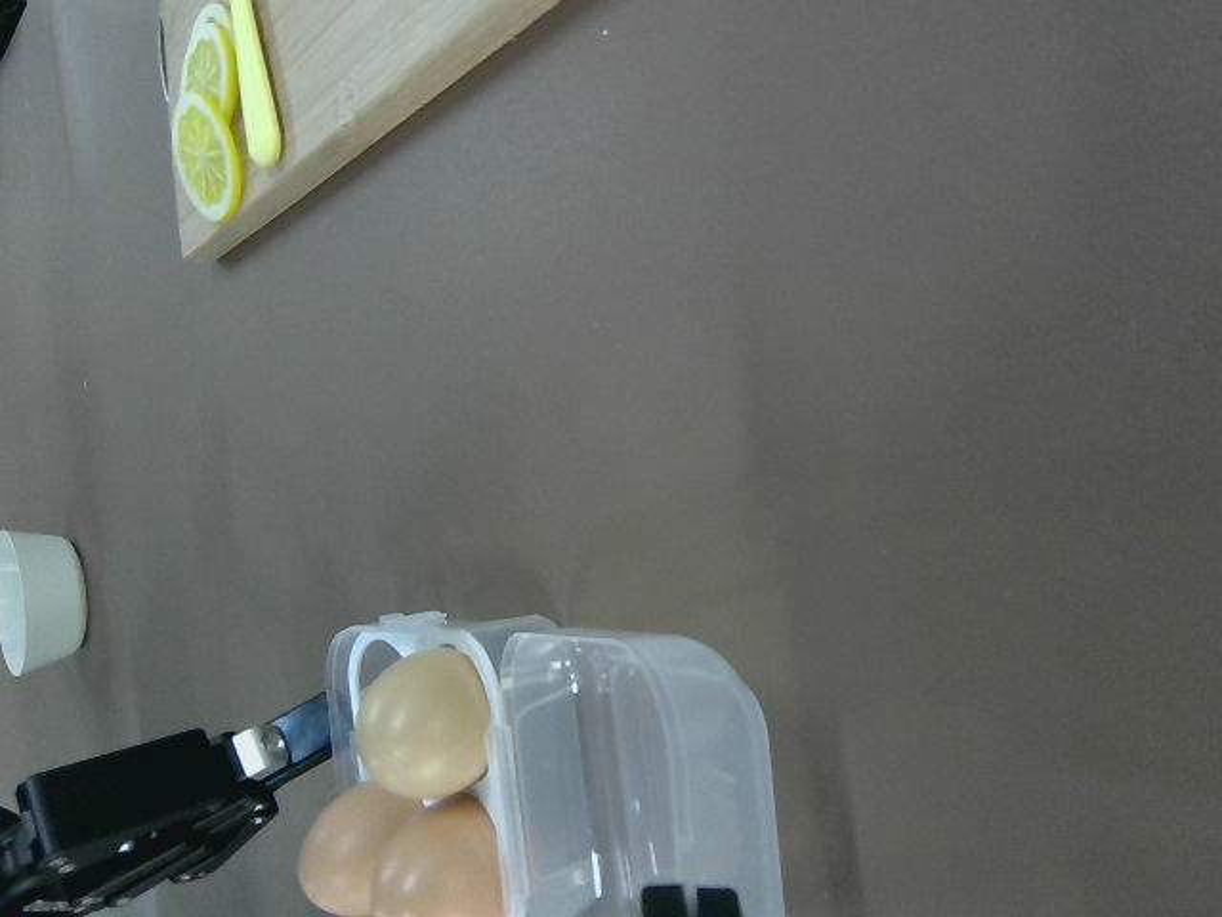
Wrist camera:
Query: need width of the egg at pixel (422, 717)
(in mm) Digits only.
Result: 39
